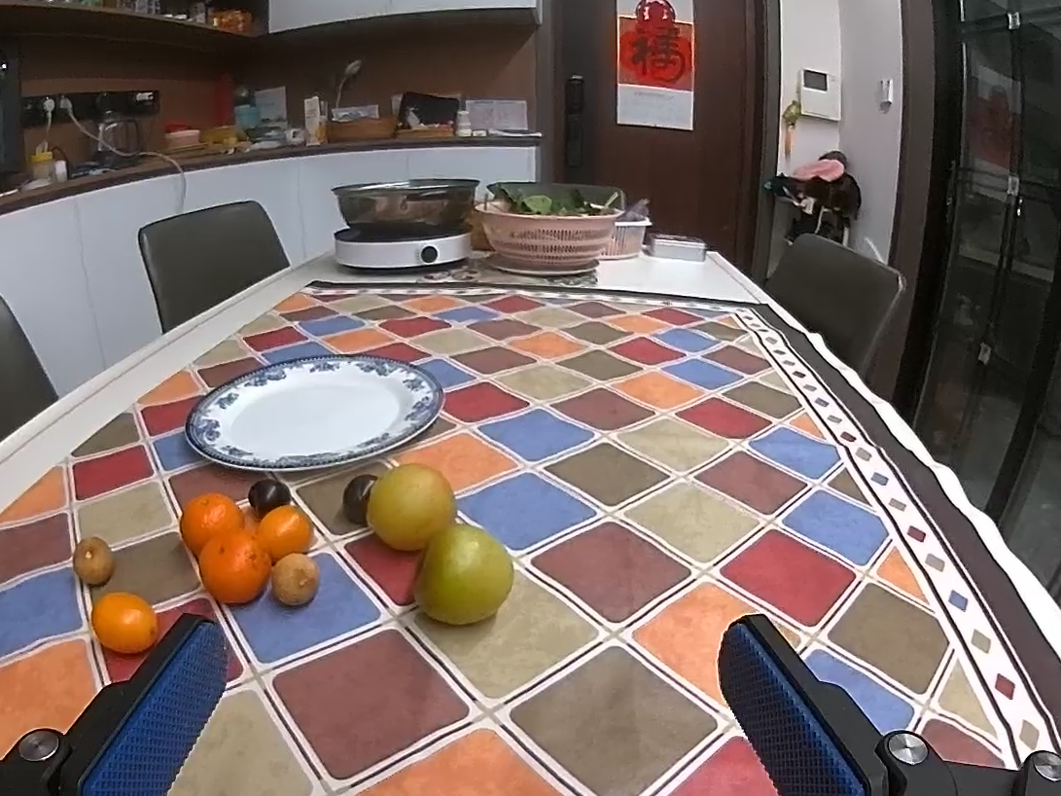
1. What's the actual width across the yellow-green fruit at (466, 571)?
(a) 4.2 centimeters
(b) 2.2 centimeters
a
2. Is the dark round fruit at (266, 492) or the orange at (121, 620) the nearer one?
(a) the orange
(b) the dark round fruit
a
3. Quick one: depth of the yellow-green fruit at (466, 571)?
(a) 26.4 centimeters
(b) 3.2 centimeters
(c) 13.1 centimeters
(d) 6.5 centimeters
a
